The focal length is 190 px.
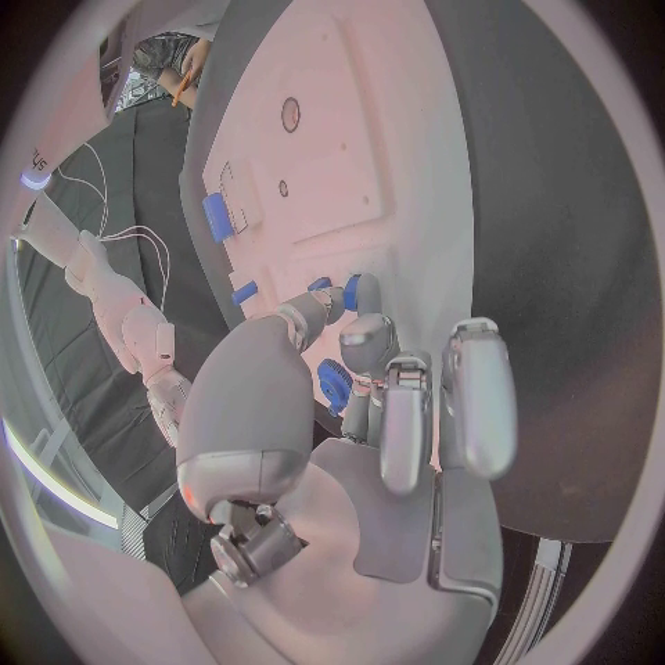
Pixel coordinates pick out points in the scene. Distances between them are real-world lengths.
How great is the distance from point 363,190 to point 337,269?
5.7cm

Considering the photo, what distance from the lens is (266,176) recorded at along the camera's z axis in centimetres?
15.2

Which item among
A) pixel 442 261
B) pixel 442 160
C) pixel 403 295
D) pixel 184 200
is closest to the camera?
pixel 442 160

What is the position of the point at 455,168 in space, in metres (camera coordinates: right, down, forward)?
(0.059, -0.066, 0.069)

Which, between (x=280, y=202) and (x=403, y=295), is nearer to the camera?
(x=403, y=295)

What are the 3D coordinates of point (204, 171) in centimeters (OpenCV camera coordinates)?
(-24.0, -23.8, 24.7)

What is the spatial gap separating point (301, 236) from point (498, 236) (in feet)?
0.48

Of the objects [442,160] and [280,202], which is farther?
[280,202]

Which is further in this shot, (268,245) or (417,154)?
(268,245)

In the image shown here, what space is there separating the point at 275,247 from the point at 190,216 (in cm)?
47.9

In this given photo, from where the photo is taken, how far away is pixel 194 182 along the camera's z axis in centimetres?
30.7

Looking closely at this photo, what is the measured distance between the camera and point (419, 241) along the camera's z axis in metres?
0.10

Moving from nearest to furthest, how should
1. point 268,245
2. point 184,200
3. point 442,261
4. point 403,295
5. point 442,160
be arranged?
point 442,160 < point 442,261 < point 403,295 < point 268,245 < point 184,200

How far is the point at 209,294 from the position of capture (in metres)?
0.96

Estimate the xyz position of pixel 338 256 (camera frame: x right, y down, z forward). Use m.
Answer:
(0.002, -0.048, 0.142)

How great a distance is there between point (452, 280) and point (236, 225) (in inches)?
9.29

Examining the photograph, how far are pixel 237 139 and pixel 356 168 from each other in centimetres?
16.9

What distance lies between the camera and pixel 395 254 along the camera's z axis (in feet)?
0.38

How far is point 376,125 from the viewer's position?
0.265 feet

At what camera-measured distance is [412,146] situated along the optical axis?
0.251 feet

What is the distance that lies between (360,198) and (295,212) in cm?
6.7

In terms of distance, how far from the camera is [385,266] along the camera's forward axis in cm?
11.8

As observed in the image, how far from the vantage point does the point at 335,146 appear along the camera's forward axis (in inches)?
3.80
